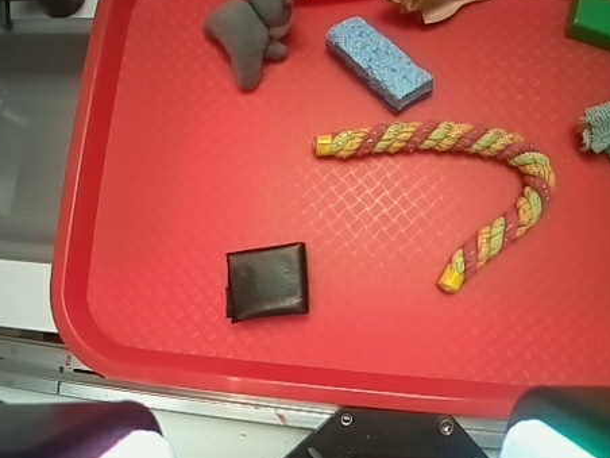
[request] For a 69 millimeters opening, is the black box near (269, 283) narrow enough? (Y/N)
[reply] Y.
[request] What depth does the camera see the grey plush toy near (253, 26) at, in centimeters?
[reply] Maybe 27.2 centimeters.
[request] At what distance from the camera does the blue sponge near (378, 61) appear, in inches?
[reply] About 11.1 inches.
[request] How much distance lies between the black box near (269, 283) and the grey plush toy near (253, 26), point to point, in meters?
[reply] ~0.160 meters
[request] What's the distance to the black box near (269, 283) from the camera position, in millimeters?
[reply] 264 millimeters or so.
